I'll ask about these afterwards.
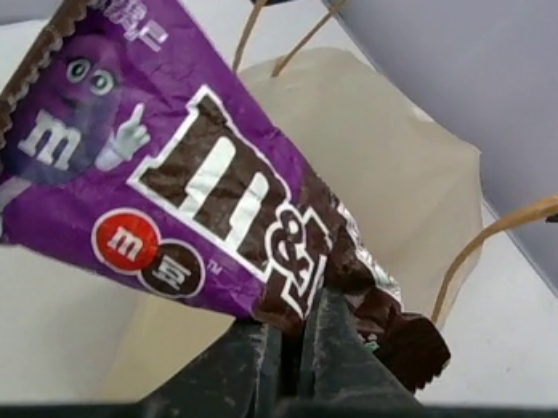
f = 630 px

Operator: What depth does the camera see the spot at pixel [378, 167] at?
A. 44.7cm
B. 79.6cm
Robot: A
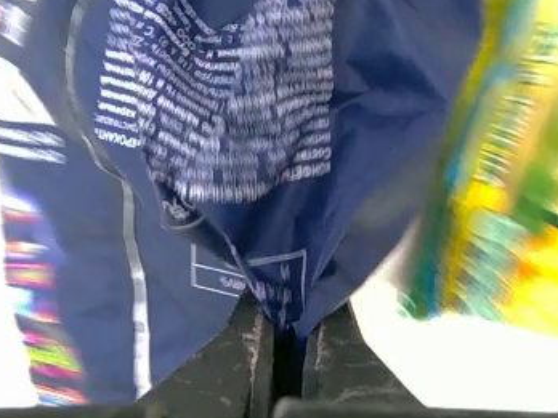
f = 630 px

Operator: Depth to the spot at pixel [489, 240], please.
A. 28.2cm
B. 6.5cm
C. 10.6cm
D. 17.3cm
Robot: D
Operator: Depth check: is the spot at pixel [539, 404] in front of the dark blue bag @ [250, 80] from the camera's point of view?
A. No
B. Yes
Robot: A
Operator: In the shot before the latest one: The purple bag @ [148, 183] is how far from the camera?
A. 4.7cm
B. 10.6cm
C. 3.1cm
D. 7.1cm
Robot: B
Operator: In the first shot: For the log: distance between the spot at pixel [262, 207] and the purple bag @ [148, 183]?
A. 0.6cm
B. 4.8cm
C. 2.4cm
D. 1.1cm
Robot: C
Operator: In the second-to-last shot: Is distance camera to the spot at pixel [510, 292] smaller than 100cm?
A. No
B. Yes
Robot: B
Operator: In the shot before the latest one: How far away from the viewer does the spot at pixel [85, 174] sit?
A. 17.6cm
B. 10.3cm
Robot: B
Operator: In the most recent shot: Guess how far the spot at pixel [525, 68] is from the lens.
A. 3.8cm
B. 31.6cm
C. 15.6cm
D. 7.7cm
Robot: C
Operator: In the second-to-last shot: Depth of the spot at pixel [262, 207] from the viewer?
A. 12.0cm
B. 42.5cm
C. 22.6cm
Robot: A
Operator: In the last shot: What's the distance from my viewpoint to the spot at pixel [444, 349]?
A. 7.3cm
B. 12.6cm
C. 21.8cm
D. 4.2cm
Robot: C
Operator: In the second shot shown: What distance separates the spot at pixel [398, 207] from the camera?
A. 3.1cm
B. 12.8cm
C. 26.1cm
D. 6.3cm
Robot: B
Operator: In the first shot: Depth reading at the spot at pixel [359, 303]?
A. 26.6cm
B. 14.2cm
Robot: B
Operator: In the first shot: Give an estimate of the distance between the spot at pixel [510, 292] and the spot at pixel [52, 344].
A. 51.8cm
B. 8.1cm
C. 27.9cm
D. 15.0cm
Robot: A
